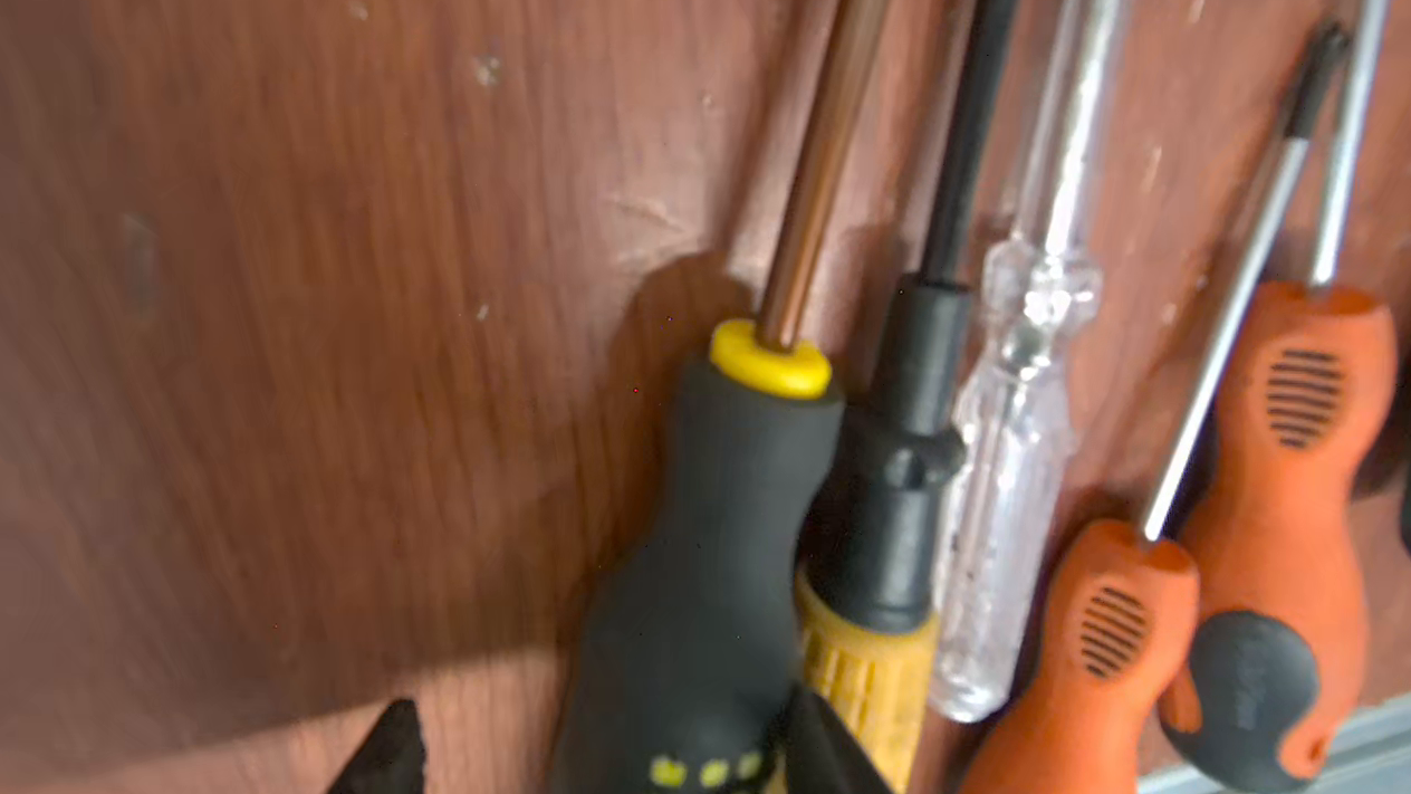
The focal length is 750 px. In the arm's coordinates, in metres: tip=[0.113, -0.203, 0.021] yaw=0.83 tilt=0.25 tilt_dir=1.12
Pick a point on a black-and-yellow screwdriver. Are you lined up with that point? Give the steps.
Black-and-yellow screwdriver: pixel (712, 533)
Where the gripper would land: (604, 724)
Offset right in the image ≈ 0.014 m
Offset up in the image ≈ 0.025 m
Image right, in the arm's axes = (cos(yaw), sin(yaw)) = (cos(0.83), sin(0.83)) = (0.675, 0.738)
Image up, in the arm's axes = (-sin(yaw), cos(yaw)) = (-0.738, 0.675)
Move = offset right · image right + offset up · image up = 0.014 · (0.675, 0.738) + 0.025 · (-0.738, 0.675) = (-0.009, 0.027) m
Goal = tip + move = (0.113, -0.203) + (-0.009, 0.027) = (0.104, -0.176) m
Length of the move = √((-0.009)² + 0.027²) = 0.028 m
Lined up (within 0.02 m)? 0.028 ≥ 0.02, so no
